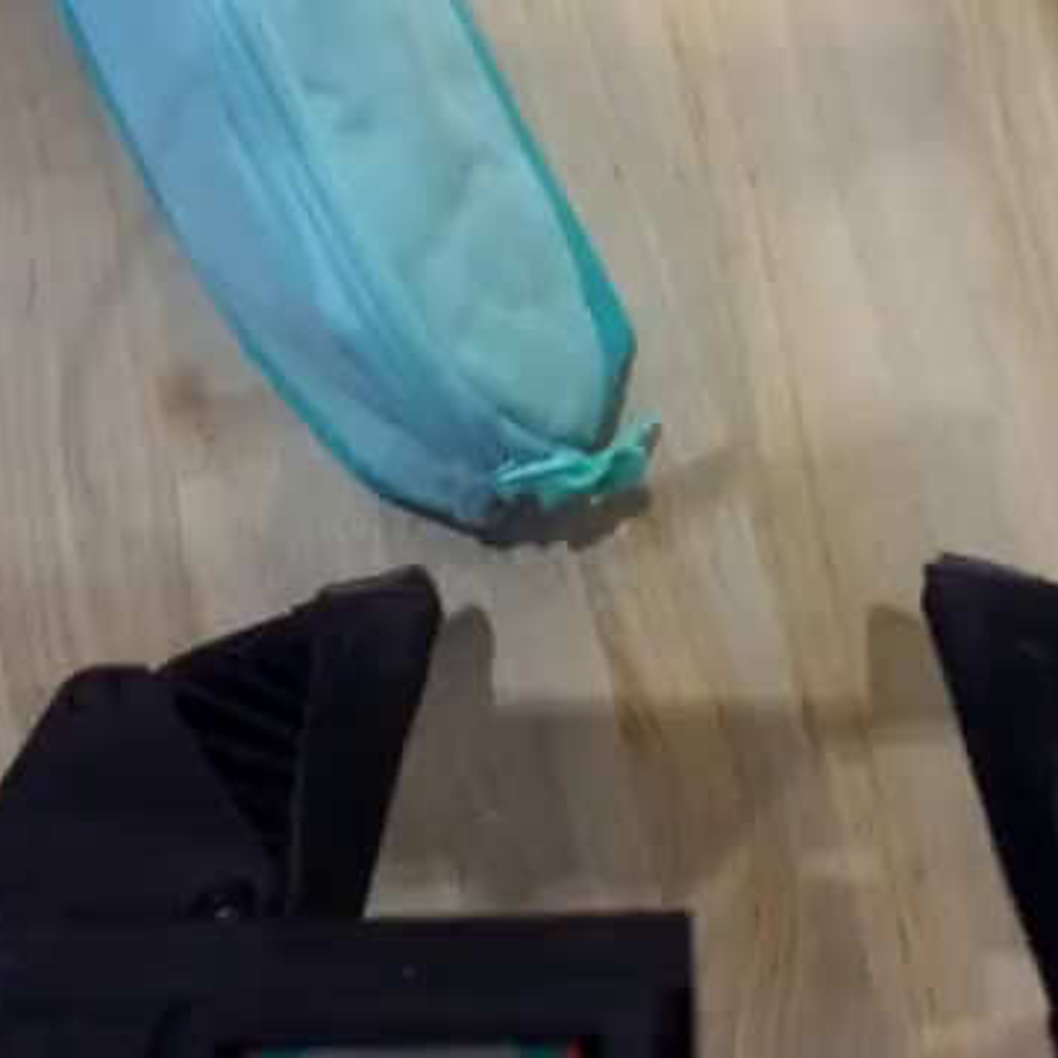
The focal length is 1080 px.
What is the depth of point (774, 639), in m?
0.27
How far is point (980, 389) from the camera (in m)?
0.29
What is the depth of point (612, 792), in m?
0.26
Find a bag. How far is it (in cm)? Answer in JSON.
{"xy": [351, 180], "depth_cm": 18.4}
